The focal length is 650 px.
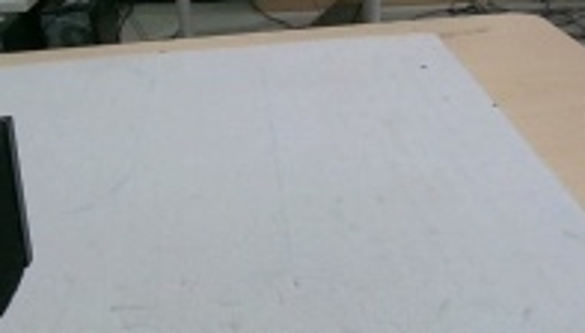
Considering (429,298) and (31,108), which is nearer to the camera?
(429,298)

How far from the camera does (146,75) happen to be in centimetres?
44.1

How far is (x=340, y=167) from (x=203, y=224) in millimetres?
76

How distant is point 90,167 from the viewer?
1.090ft

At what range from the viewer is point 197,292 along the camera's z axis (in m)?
0.25

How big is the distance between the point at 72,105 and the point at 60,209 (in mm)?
123

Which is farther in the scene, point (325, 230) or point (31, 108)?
point (31, 108)

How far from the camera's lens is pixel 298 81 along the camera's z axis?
41.5 cm

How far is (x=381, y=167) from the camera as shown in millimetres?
318

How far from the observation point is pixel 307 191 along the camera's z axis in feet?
1.00

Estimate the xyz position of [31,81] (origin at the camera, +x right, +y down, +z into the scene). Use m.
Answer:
(-0.184, -0.060, 0.442)

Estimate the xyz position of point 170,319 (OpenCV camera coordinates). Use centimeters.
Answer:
(-4.4, 5.4, 23.4)

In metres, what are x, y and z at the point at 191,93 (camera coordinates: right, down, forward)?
(-0.065, -0.047, 0.409)

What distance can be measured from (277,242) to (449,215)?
75 millimetres

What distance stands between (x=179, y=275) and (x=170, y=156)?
9.7cm

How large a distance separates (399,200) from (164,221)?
105mm

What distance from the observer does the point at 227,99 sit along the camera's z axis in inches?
15.61

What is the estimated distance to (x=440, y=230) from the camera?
272 millimetres

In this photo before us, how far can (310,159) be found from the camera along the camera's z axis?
0.33 m

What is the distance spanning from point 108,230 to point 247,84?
164 mm
